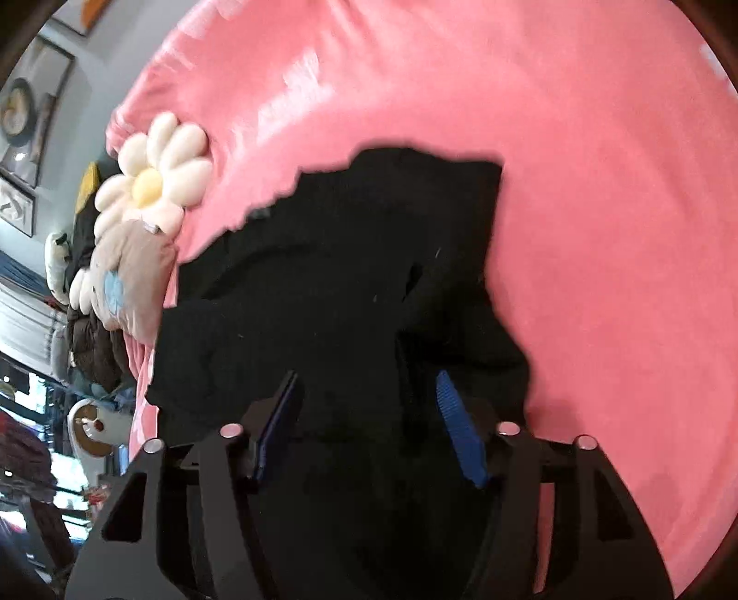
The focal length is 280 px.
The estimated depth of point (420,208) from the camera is 16.9 centimeters.
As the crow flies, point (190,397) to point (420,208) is 21.5 centimeters.
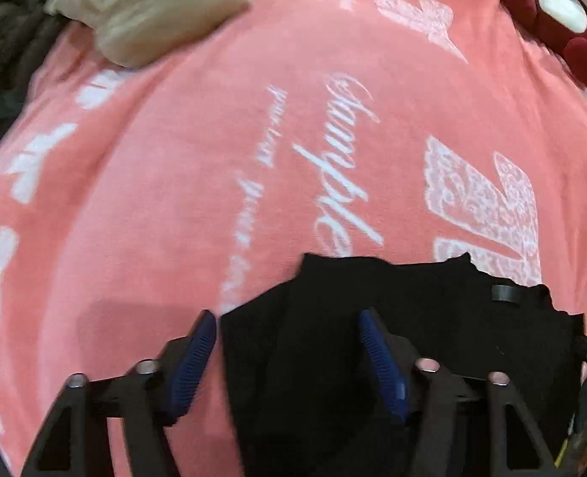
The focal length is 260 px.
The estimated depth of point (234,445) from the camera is 12.6 centimeters.
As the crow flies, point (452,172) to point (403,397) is 22.2 centimeters.
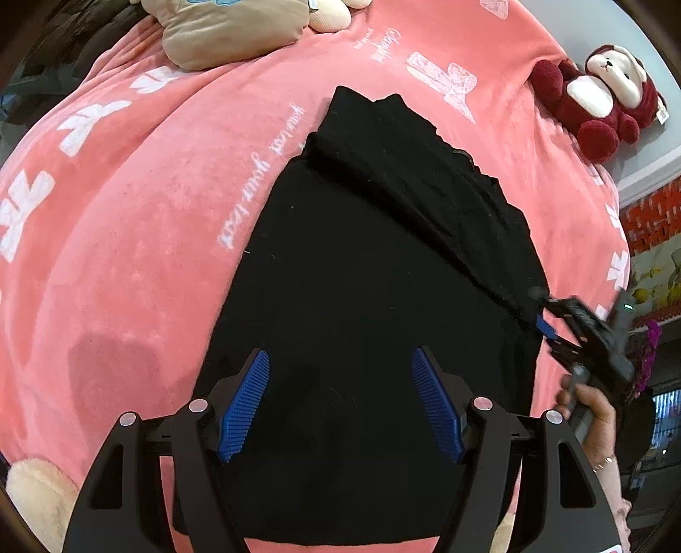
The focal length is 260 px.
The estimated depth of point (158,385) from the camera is 13.9 centimeters.
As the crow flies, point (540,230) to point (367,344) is 56.9 centimeters.
